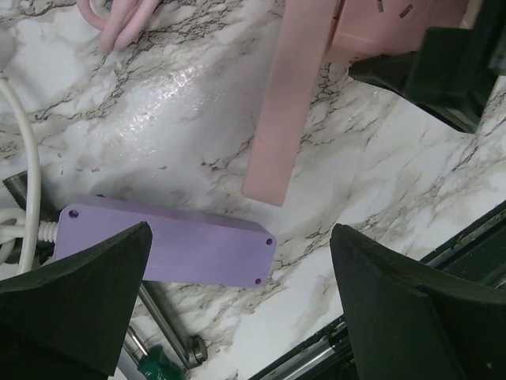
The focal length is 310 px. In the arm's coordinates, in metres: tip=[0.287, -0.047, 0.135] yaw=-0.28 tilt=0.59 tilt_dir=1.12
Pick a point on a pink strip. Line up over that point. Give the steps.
Pink strip: pixel (308, 19)
Spot straight below the gripper: (232, 174)
Error right in the picture: about 0.042 m
Error up in the picture: about 0.104 m
Picture right, in the arm's axes = (cos(yaw), sin(yaw)) = (cos(-0.28), sin(-0.28)) = (0.961, -0.276)
Picture up, in the arm's axes = (-sin(yaw), cos(yaw)) = (0.276, 0.961)
Move = error right * picture right + error up * picture up = 0.042 * (0.961, -0.276) + 0.104 * (0.276, 0.961) = (0.069, 0.088) m
Goal = tip + move = (0.287, -0.047) + (0.069, 0.088) = (0.356, 0.041) m
Distance to move = sqrt(0.069^2 + 0.088^2) = 0.112 m
Lined up before the move (within 0.02 m)? 0.112 >= 0.02, so no
